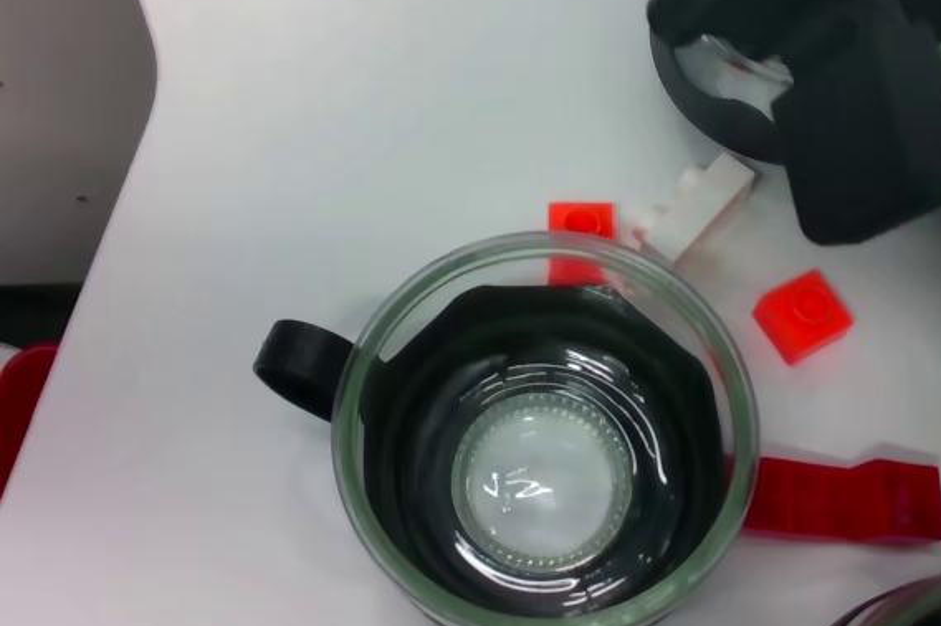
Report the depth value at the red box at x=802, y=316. Estimated at 0.221 metres.
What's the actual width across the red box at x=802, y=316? Close to 0.017 metres.
